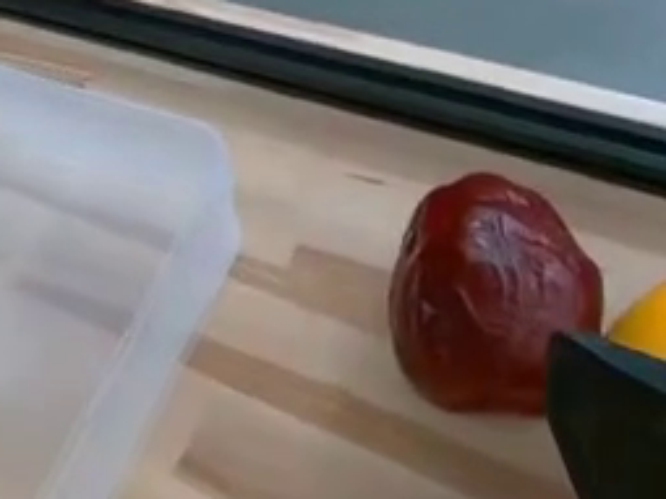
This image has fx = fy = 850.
Input: Depth estimate for pixel (656,16), please.
Output: about 1416 mm
Input: Depth estimate for pixel (113,299), please.
Output: about 379 mm
Input: Depth estimate for pixel (594,171), please.
Output: about 376 mm
Input: Depth estimate for pixel (118,429), please.
Output: about 323 mm
Input: Depth estimate for pixel (615,461), please.
Output: about 99 mm
